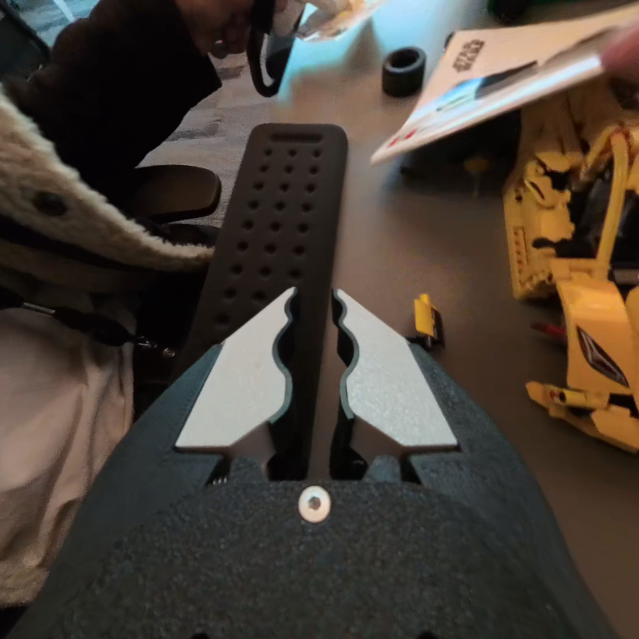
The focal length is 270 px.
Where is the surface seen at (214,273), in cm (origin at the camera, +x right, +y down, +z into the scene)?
(-8.3, -3.6, 21.4)

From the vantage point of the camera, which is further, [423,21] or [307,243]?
[423,21]

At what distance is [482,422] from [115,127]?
41.7 centimetres

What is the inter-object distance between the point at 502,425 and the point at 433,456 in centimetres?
13.7

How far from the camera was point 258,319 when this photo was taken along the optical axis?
108mm

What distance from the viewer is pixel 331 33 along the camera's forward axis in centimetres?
31.5

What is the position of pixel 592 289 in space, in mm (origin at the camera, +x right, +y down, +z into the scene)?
(139, -15, 136)

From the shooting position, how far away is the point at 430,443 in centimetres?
6.4

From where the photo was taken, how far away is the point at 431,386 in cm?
7.8

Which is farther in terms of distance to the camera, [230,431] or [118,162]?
[118,162]

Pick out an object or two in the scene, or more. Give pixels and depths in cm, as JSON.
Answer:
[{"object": "sheet", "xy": [333, 21], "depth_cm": 32.3}, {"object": "partly built yellow lego car", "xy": [587, 311], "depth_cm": 13.2}]

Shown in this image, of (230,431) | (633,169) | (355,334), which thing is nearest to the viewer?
(230,431)

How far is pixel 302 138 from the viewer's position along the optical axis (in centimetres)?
26.2

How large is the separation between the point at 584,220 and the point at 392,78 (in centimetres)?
22.7

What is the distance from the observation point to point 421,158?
0.250 meters

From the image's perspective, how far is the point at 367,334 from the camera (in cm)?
10.0

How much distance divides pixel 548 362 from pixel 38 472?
0.342 meters

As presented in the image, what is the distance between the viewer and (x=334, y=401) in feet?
0.613
